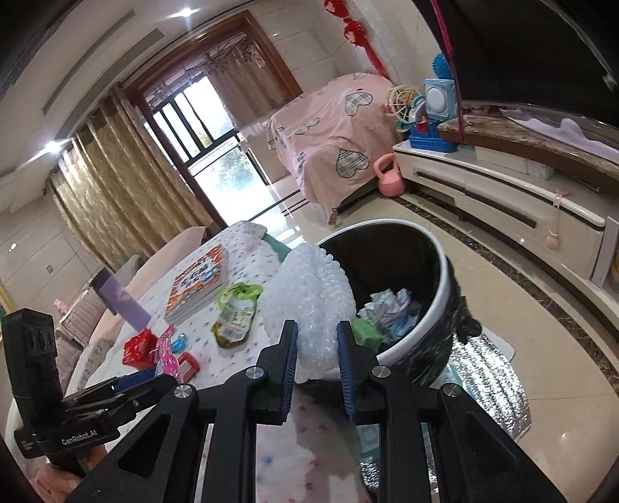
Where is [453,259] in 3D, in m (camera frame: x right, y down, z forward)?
(0.536, -0.026, 0.810)

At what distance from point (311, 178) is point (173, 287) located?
104.9 cm

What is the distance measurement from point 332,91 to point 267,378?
1.833 meters

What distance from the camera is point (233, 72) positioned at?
2352 millimetres

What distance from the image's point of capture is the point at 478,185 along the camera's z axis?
2.223 feet

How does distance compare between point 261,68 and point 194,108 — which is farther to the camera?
point 194,108

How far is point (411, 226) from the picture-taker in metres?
0.246

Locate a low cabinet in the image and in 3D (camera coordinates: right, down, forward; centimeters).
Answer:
(503, 194), at (61.5, -23.4, 57.0)

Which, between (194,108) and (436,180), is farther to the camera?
(194,108)

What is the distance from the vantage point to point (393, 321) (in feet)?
0.913

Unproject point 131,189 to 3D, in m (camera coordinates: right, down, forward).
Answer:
(-1.842, -0.769, 1.781)

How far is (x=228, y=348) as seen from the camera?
29.4 centimetres

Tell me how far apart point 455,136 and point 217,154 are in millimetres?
3483

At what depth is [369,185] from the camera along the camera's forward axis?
4.770 ft

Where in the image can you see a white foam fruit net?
[310, 294]

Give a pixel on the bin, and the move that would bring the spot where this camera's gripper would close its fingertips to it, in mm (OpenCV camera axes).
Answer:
[441,306], offset (98, -5, 37)

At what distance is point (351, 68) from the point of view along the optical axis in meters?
1.483

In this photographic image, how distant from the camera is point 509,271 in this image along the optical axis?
62.8cm

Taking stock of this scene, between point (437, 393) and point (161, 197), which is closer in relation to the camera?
point (437, 393)

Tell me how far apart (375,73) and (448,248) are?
1217 millimetres
